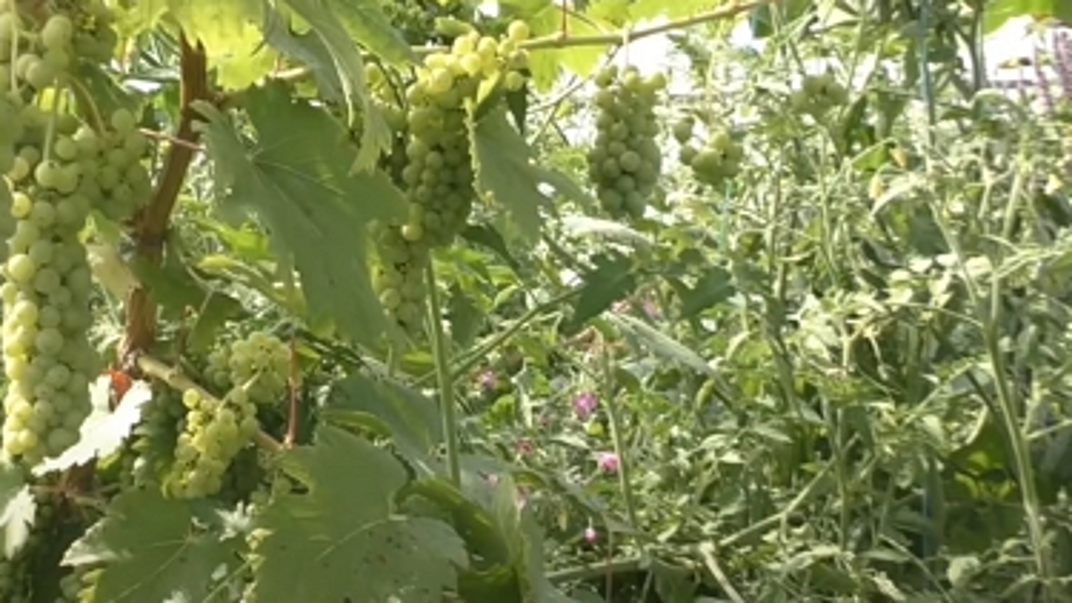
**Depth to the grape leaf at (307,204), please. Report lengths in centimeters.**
124 centimeters

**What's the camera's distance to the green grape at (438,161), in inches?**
51 inches

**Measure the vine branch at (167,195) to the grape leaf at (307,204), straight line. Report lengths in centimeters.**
11 centimeters

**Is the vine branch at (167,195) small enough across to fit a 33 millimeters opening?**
Yes

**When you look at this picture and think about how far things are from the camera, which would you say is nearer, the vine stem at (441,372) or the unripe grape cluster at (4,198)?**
The unripe grape cluster

